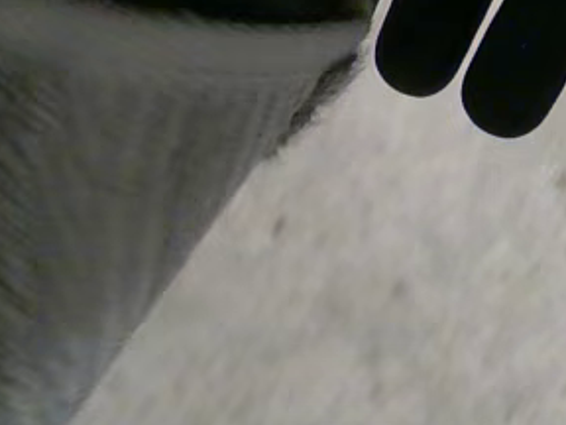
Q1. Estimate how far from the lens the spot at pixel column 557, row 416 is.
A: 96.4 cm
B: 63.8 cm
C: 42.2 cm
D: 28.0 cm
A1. B

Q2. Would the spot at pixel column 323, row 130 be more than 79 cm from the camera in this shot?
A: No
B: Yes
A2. A

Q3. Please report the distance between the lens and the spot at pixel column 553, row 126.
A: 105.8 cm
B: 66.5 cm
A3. B

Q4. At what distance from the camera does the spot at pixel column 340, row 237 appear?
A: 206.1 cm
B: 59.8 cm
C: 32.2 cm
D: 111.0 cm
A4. B

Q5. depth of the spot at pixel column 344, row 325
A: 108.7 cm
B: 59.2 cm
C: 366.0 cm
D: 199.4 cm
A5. B

